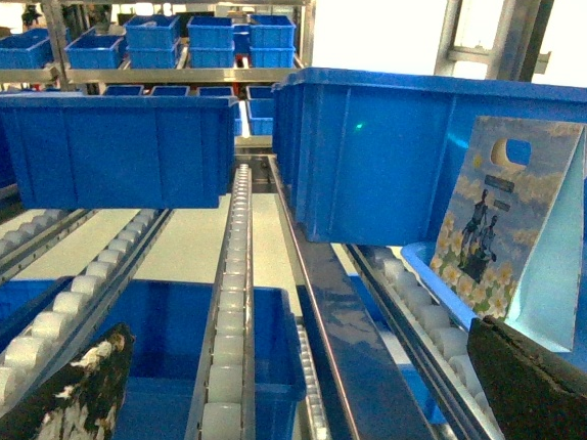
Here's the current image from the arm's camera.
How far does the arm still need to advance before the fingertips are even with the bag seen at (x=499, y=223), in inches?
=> 7.3in
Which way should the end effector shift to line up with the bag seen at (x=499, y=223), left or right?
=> Right
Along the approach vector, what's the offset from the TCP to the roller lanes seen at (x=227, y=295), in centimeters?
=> 23.6cm
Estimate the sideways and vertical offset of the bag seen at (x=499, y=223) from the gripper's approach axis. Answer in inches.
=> Right: 6.2in; down: 2.7in
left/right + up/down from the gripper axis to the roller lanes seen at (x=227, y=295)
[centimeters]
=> Left: 4.7cm; down: 17.3cm
